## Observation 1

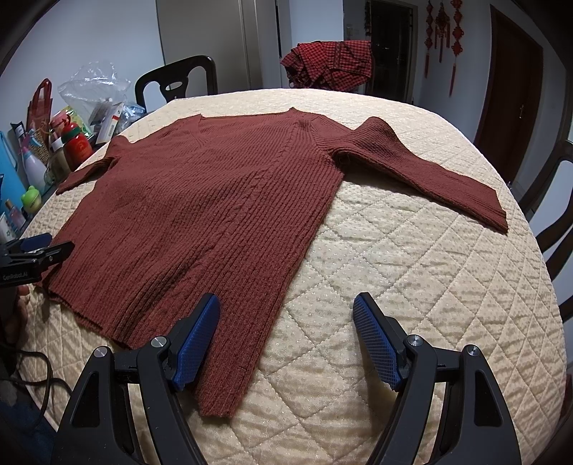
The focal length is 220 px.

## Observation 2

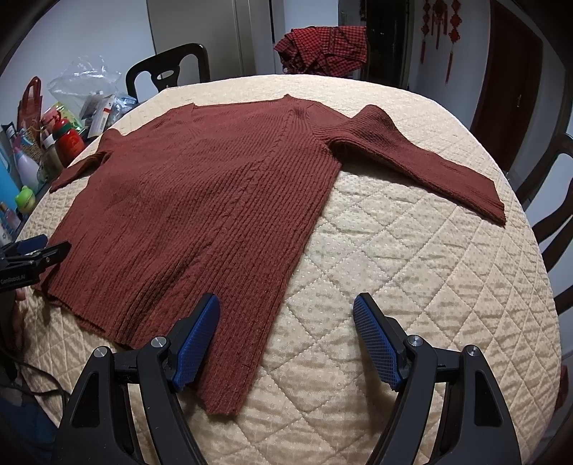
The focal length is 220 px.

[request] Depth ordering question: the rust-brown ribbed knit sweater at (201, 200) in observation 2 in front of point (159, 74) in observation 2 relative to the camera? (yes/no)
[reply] yes
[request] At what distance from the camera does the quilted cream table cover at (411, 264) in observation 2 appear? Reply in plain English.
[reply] Approximately 12.5cm.
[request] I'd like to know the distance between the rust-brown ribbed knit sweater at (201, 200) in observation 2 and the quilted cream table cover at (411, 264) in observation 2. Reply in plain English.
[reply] About 15.4cm, straight-line.
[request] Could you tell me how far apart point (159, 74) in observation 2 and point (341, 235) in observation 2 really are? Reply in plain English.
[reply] Somewhere around 98.8cm.
